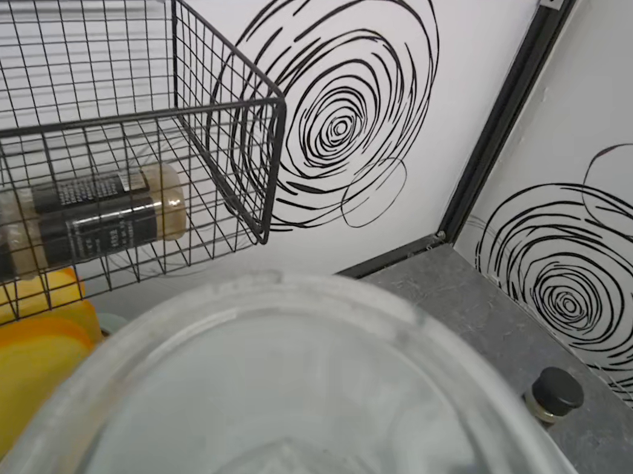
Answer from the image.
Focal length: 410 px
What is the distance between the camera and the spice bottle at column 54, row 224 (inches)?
6.7 inches.
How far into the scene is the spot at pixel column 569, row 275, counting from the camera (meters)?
0.659 meters.
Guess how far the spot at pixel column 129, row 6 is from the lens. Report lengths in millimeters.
251 millimeters.
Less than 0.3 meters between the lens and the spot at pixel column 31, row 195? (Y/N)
Y.
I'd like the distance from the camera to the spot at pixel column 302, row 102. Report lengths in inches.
17.0 inches.
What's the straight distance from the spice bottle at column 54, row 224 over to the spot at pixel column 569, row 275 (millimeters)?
699 millimeters.
